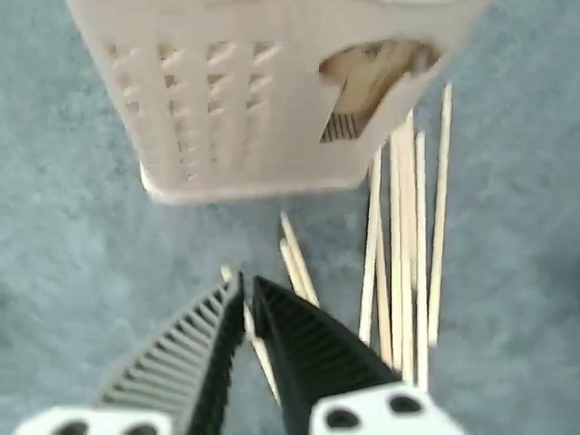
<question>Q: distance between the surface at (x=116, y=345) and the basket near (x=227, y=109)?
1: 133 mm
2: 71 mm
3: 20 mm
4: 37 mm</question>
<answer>1</answer>
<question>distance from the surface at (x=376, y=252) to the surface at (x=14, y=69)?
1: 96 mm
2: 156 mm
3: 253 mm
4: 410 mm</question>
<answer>3</answer>
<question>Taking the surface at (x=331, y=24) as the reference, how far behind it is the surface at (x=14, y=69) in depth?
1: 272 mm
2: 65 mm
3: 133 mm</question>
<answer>3</answer>
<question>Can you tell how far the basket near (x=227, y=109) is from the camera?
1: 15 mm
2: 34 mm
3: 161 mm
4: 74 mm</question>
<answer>3</answer>
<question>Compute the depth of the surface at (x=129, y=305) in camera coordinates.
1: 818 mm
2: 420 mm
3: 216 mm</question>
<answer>3</answer>
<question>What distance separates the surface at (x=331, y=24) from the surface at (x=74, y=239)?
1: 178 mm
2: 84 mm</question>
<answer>1</answer>
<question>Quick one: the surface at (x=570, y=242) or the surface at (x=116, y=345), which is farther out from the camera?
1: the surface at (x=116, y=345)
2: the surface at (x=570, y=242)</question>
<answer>2</answer>
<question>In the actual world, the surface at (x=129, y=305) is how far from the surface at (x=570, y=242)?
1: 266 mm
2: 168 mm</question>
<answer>1</answer>
